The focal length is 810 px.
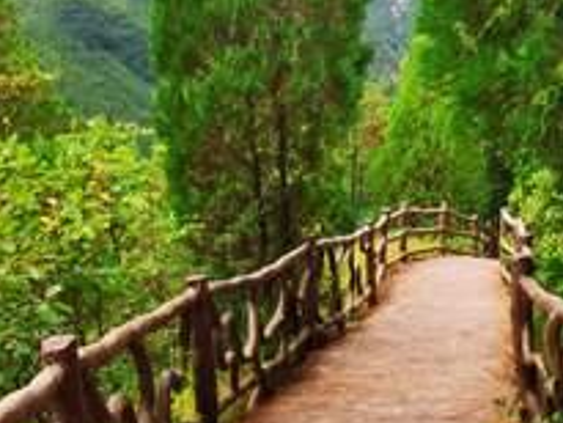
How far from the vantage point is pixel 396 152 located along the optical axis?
1077 inches

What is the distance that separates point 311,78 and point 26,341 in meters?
6.96

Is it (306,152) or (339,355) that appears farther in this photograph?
(306,152)

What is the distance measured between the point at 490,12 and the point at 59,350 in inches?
126

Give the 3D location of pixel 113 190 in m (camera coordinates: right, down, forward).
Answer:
(-1.25, -0.15, 6.50)

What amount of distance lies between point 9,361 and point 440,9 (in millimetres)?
3480

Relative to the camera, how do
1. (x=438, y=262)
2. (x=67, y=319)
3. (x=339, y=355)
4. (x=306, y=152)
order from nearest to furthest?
(x=67, y=319), (x=339, y=355), (x=306, y=152), (x=438, y=262)

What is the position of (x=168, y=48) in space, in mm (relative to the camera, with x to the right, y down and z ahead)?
(-1449, -2190, 11368)

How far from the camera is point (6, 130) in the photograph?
13118mm

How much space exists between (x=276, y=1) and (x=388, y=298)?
4789 mm

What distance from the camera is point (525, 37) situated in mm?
4344

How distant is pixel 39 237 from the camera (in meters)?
6.03

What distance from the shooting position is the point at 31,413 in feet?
9.81

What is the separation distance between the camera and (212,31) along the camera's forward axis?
11.2 meters

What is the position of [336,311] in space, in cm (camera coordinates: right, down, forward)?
(68, 118, 945)

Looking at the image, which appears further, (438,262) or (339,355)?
(438,262)

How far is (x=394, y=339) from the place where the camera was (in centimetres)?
899

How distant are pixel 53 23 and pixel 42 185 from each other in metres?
69.2

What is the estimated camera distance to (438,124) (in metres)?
24.8

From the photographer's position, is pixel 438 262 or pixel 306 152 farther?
pixel 438 262

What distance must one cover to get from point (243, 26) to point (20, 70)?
4.68 metres

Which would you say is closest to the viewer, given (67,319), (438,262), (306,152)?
(67,319)

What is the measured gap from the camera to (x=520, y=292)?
539 cm
